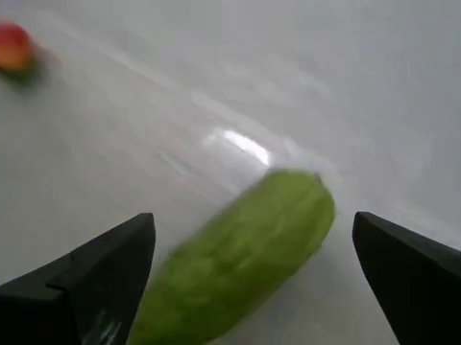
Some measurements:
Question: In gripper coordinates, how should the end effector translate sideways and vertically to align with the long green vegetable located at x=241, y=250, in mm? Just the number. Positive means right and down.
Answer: -4, 23

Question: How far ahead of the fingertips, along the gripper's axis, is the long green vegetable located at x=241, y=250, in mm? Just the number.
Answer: 19

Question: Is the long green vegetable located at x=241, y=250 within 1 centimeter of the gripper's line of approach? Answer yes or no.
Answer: No

